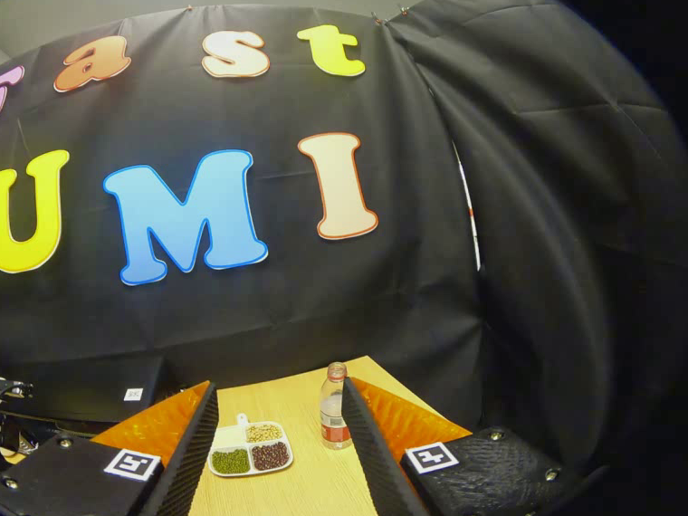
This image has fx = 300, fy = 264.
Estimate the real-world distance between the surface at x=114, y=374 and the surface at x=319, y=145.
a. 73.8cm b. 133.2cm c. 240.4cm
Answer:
a
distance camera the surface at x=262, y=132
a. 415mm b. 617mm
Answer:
b
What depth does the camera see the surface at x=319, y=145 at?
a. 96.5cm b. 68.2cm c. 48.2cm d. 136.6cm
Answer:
b
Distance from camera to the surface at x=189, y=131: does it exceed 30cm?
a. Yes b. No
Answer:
a
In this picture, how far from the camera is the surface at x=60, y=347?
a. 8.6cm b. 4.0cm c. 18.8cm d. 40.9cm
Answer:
d
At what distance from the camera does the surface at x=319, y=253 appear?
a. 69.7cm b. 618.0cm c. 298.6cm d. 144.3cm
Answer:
a
